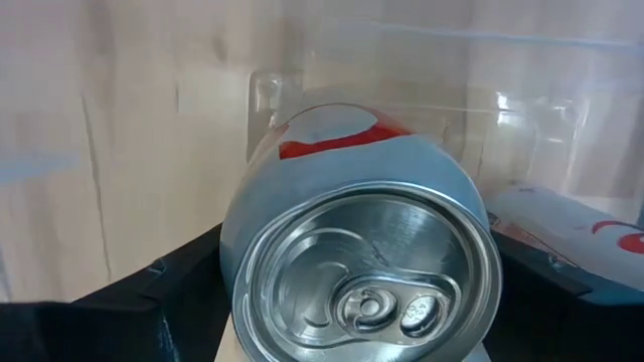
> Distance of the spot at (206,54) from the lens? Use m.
Approx. 0.191 metres.
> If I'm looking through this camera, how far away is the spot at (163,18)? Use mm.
Approx. 186 millimetres.
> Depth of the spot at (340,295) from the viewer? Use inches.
Approx. 3.0 inches.
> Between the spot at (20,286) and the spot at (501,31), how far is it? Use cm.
Approx. 35.8 centimetres.
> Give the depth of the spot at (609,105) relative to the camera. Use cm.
Approx. 20.3 centimetres.
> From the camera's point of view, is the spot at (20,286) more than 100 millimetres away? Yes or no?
Yes.
